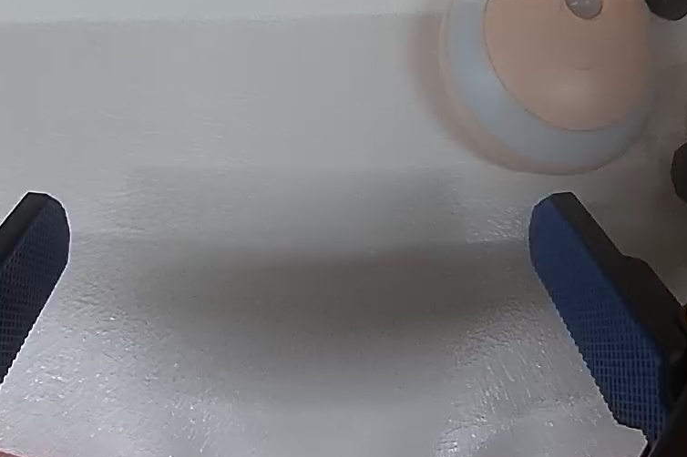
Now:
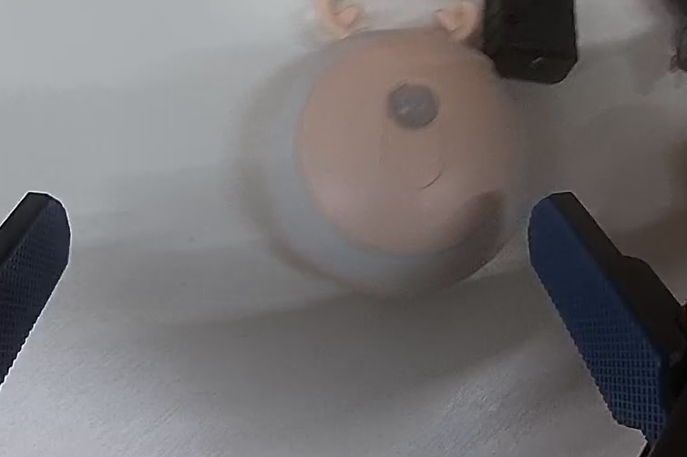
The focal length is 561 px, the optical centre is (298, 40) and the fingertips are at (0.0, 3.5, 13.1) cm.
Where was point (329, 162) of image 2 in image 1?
[509, 37]
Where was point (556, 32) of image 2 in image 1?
out of view
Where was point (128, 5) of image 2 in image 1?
out of view
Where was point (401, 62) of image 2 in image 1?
out of view
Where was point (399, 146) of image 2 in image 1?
[570, 32]
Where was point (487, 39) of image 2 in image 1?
out of view
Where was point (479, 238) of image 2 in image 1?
[622, 128]
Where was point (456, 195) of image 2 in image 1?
[609, 85]
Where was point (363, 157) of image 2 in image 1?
[539, 36]
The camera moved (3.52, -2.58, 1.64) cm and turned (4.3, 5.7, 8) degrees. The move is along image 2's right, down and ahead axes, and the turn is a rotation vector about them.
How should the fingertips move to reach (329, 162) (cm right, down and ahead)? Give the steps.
In image 1: (509, 37)
Lens distortion: too large to triangulate
Estimated depth ≈ 12.9 cm
Right of the camera = (x - centre x) × depth / focal length = (329 - 298) × 12.9 / 561 = 0.7 cm
Down from the camera = (y - centre y) × depth / focal length = (162 - 40) × 12.9 / 561 = 2.8 cm
From the fingertips = (right, down, depth) - fingertips = (0.7, 2.8, 12.9) - (0.0, 3.5, 13.1) = (0.7, -0.7, -0.2) cm
Would closing now pinch that exact spot? yes
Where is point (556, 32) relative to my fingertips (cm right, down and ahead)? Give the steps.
In image 1: out of view, so can't triangulate
Estimated depth ≈ 15.7 cm
Right of the camera ≈ 7.8 cm
Down from the camera ≈ -0.2 cm
From the fingertips = (right, down, depth) - fingertips = (7.8, -0.2, 15.7) - (0.0, 3.5, 13.1) = (7.8, -3.7, 2.6) cm
Would closing now pinch that exact spot? no
